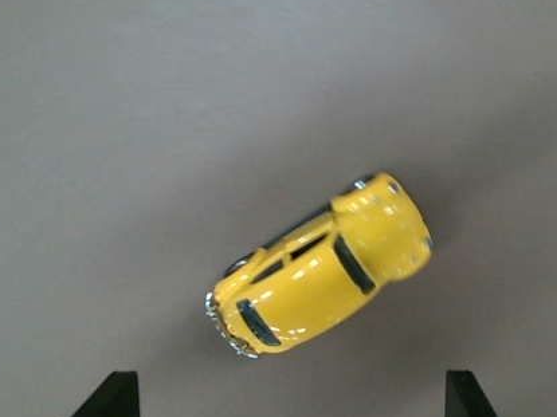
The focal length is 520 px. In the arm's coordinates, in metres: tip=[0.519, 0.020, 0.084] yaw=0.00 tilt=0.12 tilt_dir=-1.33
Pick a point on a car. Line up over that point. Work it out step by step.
Car: pixel (320, 264)
Spot straight below the gripper: (297, 298)
Error right in the picture ≈ 0.010 m
Error up in the picture ≈ 0.015 m
Picture right, in the arm's axes = (cos(yaw), sin(yaw)) = (cos(0.00), sin(0.00)) = (1.000, 0.000)
Picture up, in the arm's axes = (-sin(yaw), cos(yaw)) = (0.000, 1.000)
Move = error right × picture right + error up × picture up = 0.010 × (1.000, 0.000) + 0.015 × (0.000, 1.000) = (0.010, 0.015) m
Target = tip + move = (0.519, 0.020) + (0.010, 0.015) = (0.529, 0.035) m
Distance to move = √(0.010² + 0.015²) = 0.018 m
Lined up to begin with (within 0.02 m)? 0.018 < 0.02, so yes
